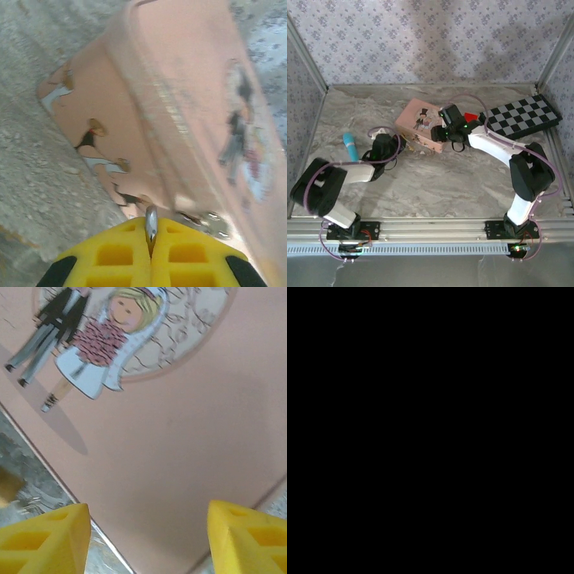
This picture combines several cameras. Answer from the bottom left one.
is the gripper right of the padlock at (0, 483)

Yes

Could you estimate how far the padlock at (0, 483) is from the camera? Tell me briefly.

That's 6.9 inches.

